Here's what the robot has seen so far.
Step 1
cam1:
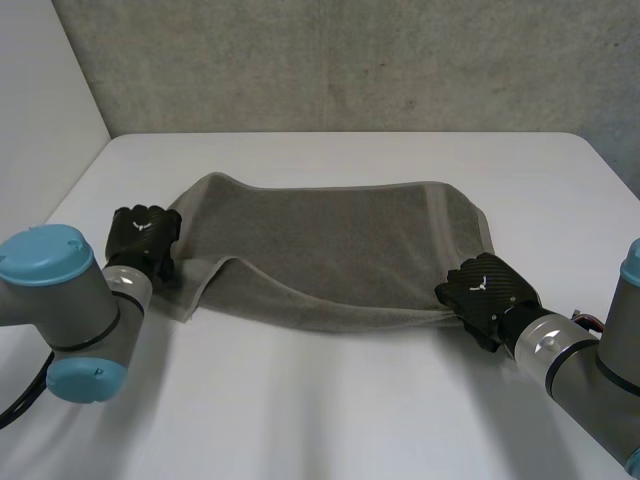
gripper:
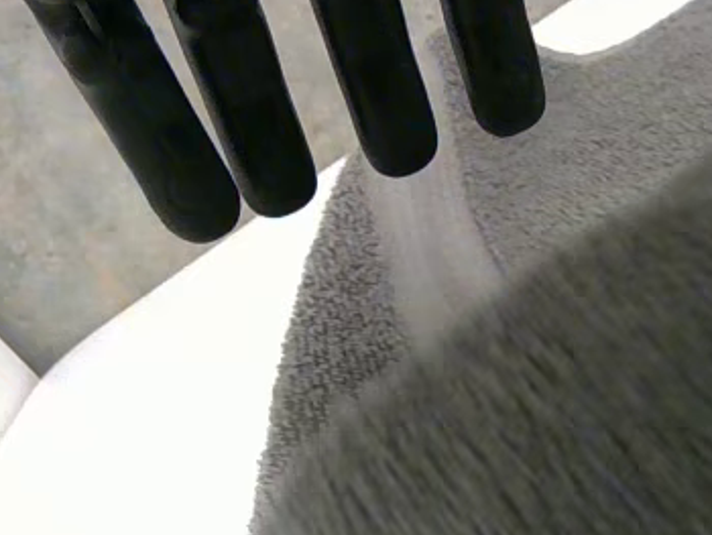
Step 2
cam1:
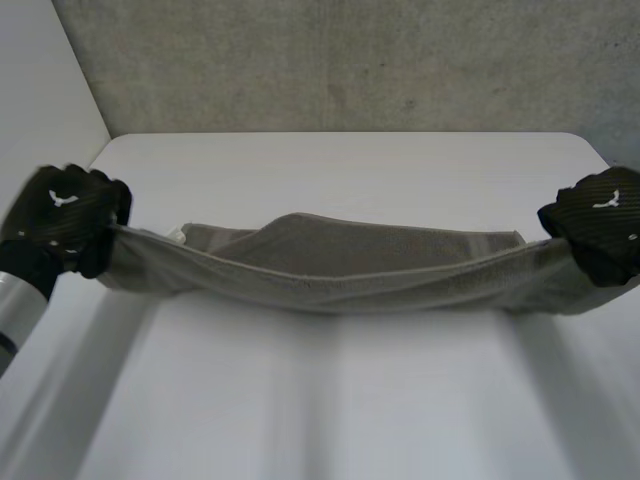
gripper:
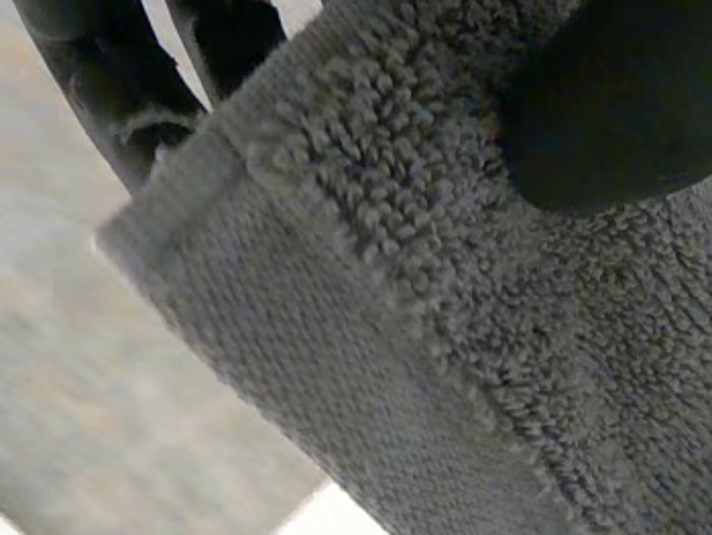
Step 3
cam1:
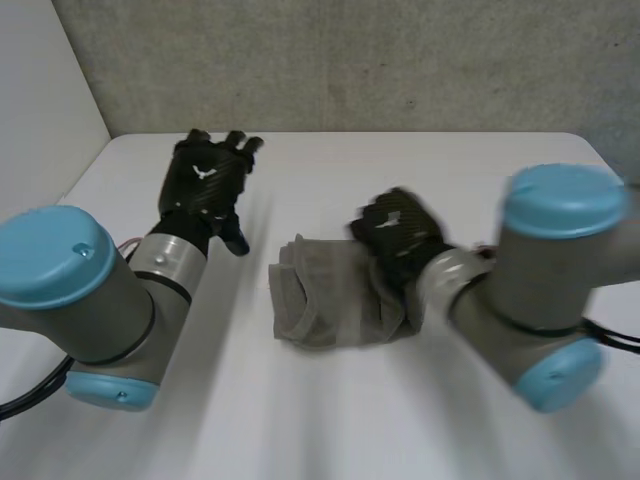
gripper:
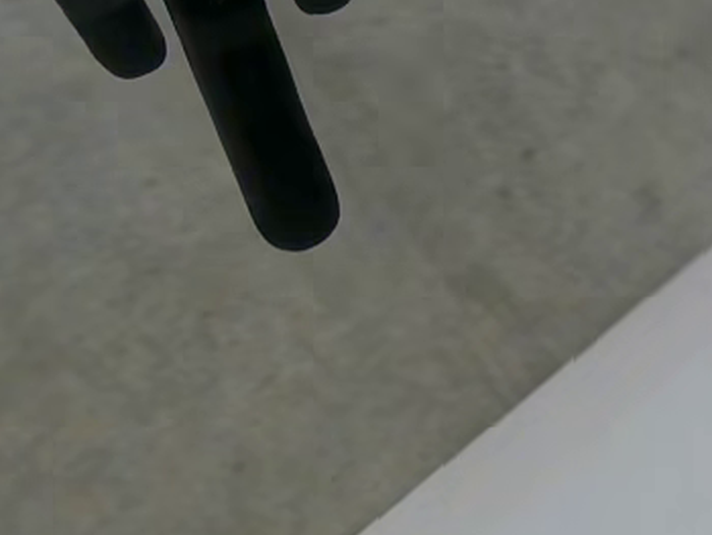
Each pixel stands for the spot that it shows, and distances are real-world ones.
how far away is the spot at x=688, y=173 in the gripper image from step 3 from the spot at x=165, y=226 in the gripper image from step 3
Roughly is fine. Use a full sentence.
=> From the spot at x=165, y=226 in the gripper image from step 3 to the spot at x=688, y=173 in the gripper image from step 3 it is 463mm.
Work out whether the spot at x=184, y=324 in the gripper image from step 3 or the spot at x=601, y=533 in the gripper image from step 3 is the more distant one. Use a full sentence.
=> Of the spot at x=184, y=324 in the gripper image from step 3 and the spot at x=601, y=533 in the gripper image from step 3, the one sitting further away is the spot at x=184, y=324 in the gripper image from step 3.
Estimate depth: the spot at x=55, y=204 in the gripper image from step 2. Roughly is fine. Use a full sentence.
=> The z-distance from the camera to the spot at x=55, y=204 in the gripper image from step 2 is 682mm.
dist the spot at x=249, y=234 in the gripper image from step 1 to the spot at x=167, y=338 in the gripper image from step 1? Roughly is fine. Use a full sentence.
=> From the spot at x=249, y=234 in the gripper image from step 1 to the spot at x=167, y=338 in the gripper image from step 1 it is 127mm.
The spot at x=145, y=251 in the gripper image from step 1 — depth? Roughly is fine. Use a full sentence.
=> The scene depth at the spot at x=145, y=251 in the gripper image from step 1 is 647mm.
